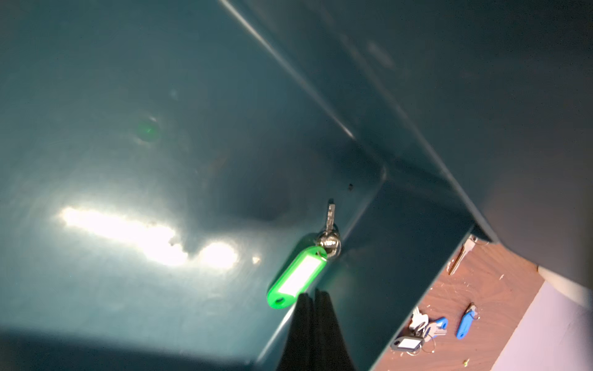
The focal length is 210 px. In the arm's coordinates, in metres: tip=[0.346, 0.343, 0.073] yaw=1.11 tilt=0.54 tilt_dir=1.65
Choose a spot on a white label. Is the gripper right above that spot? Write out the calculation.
White label: pixel (296, 278)
Going straight down, the gripper lands at: (269, 253)
Offset right in the picture ≈ 0.017 m
Offset up in the picture ≈ -0.019 m
Picture right, in the arm's axes = (cos(yaw), sin(yaw)) = (cos(1.11), sin(1.11)) = (0.445, 0.896)
Picture up, in the arm's axes = (-sin(yaw), cos(yaw)) = (-0.896, 0.445)
Move = offset right * picture right + offset up * picture up = 0.017 * (0.445, 0.896) + (-0.019) * (-0.896, 0.445) = (0.025, 0.007) m
Goal = tip + move = (0.346, 0.343) + (0.025, 0.007) = (0.371, 0.350) m
Length of the move = sqrt(0.025^2 + 0.007^2) = 0.026 m
Lined up (within 0.02 m)? 0.026 >= 0.02, so no
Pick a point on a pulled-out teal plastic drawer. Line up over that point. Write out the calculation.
Pulled-out teal plastic drawer: pixel (128, 160)
Going straight down, the gripper lands at: (269, 253)
Offset right in the picture ≈ -0.066 m
Offset up in the picture ≈ 0.060 m
Picture right, in the arm's axes = (cos(yaw), sin(yaw)) = (cos(1.11), sin(1.11)) = (0.445, 0.896)
Picture up, in the arm's axes = (-sin(yaw), cos(yaw)) = (-0.896, 0.445)
Move = offset right * picture right + offset up * picture up = -0.066 * (0.445, 0.896) + 0.060 * (-0.896, 0.445) = (-0.083, -0.032) m
Goal = tip + move = (0.346, 0.343) + (-0.083, -0.032) = (0.263, 0.311) m
Length of the move = sqrt((-0.083)^2 + (-0.032)^2) = 0.089 m
Lined up already (within 0.02 m)? 0.089 >= 0.02, so no
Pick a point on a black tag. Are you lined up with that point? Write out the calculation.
Black tag: pixel (405, 343)
Going straight down, the gripper lands at: (269, 253)
Offset right in the picture ≈ 0.168 m
Offset up in the picture ≈ -0.152 m
Picture right, in the arm's axes = (cos(yaw), sin(yaw)) = (cos(1.11), sin(1.11)) = (0.445, 0.896)
Picture up, in the arm's axes = (-sin(yaw), cos(yaw)) = (-0.896, 0.445)
Move = offset right * picture right + offset up * picture up = 0.168 * (0.445, 0.896) + (-0.152) * (-0.896, 0.445) = (0.211, 0.083) m
Goal = tip + move = (0.346, 0.343) + (0.211, 0.083) = (0.557, 0.426) m
Length of the move = sqrt(0.211^2 + 0.083^2) = 0.227 m
Lined up (within 0.02 m)? 0.227 >= 0.02, so no
